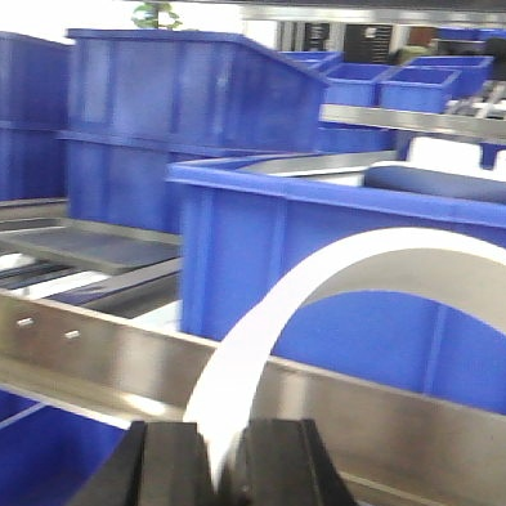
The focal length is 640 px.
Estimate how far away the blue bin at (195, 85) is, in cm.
91.7
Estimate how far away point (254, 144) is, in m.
1.054
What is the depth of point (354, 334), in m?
0.510
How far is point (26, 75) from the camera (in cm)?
116.3
